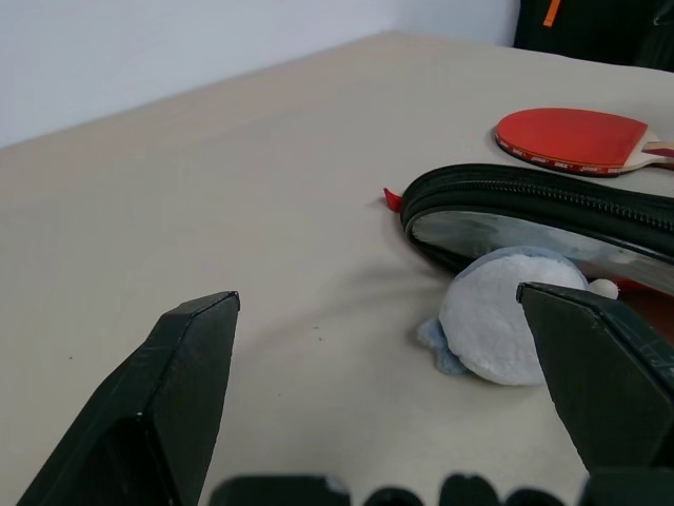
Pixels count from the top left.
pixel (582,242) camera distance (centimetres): 16.5
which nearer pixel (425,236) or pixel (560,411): pixel (560,411)
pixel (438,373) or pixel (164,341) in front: pixel (164,341)
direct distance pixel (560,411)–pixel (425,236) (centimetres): 14.0
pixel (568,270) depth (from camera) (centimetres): 17.0
